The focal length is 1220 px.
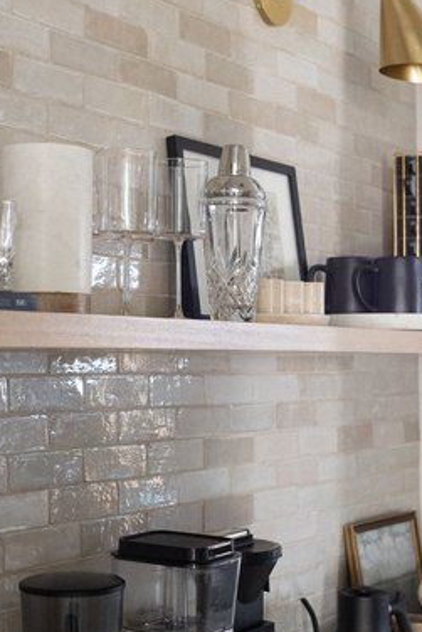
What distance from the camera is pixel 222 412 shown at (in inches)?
88.2

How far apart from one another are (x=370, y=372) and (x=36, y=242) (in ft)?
4.62

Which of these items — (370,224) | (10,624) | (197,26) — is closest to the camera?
(10,624)

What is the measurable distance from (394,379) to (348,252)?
0.35m

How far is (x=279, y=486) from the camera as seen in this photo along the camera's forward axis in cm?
240

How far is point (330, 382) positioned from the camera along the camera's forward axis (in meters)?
2.60

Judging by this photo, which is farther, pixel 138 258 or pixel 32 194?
pixel 138 258

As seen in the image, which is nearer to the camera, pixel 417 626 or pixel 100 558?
pixel 100 558

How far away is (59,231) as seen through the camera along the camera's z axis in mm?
1516

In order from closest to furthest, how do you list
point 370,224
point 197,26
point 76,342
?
point 76,342 → point 197,26 → point 370,224

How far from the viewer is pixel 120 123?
78.0 inches

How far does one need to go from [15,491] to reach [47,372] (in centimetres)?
18

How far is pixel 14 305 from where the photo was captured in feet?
4.41

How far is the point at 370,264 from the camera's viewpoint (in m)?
2.38

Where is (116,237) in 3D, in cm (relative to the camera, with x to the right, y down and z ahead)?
(-14, -11, 178)

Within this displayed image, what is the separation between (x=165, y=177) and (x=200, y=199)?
179 millimetres

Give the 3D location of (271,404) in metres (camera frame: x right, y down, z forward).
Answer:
(0.12, 0.17, 2.39)

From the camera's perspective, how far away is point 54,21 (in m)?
1.85

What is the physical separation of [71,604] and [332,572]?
1.07m

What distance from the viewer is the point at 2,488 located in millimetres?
1747

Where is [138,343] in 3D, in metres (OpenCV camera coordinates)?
(-0.09, 0.03, 1.52)

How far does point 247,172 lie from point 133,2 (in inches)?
14.6

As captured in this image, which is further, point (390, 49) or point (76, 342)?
point (390, 49)
